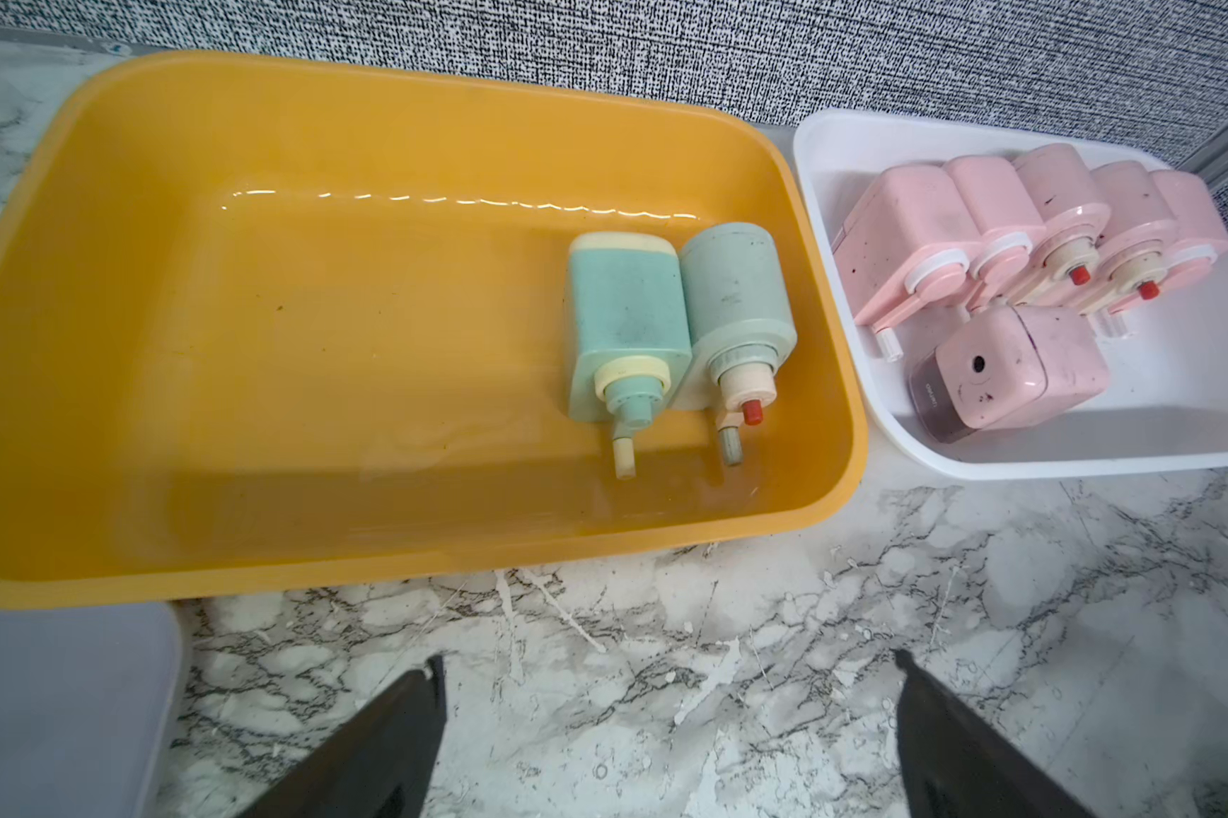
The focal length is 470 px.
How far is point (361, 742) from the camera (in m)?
0.07
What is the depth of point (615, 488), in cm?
25.8
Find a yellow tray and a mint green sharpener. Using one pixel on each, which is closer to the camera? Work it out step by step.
Yellow tray: at (267, 399), depth ≈ 24.0 cm
Mint green sharpener: at (630, 354), depth ≈ 20.6 cm
Compare the depths: 20.6 < 24.0
Closer to the camera: mint green sharpener
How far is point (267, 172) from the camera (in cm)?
27.4
